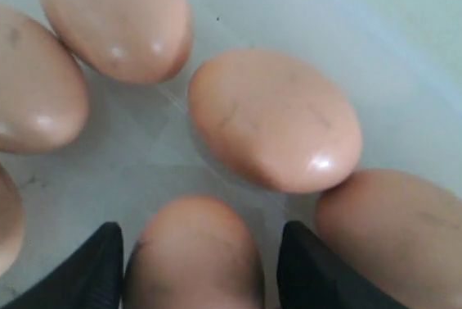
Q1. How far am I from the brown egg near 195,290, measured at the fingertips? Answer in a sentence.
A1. The separation between the fingertips and the brown egg near 195,290 measures 21 millimetres.

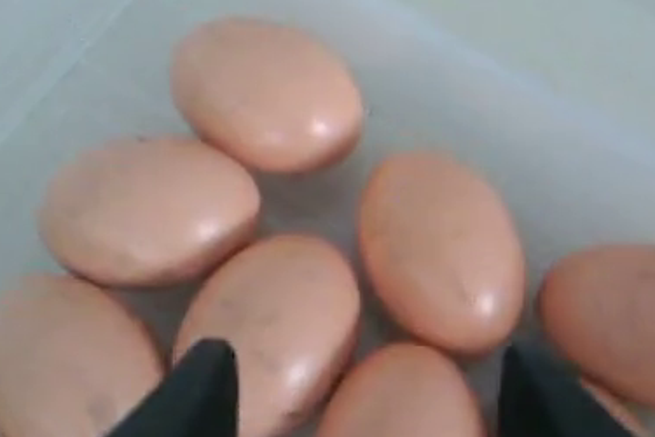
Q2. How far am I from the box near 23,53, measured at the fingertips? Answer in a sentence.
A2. The separation between the fingertips and the box measures 208 millimetres.

